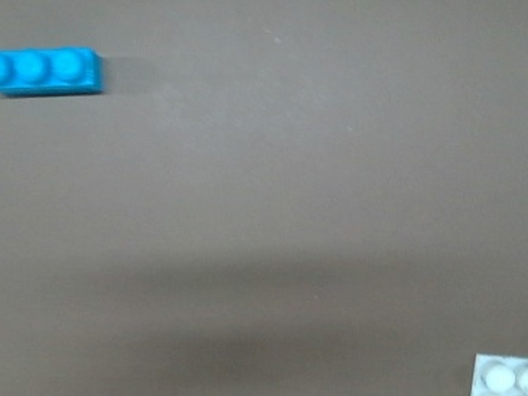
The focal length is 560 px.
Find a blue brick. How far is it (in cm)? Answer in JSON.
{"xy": [65, 69], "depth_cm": 46.1}
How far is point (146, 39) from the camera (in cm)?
50.0
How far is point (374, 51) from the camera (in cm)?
49.3
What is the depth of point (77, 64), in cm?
45.8
